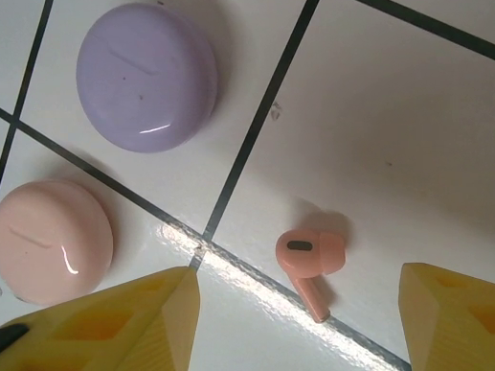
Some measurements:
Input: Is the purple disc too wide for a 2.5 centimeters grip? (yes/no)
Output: Yes.
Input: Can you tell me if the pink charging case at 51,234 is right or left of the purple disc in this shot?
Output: left
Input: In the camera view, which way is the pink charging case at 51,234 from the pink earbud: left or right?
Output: left
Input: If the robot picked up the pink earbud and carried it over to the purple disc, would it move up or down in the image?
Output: up
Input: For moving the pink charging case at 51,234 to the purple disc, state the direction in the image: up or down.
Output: up
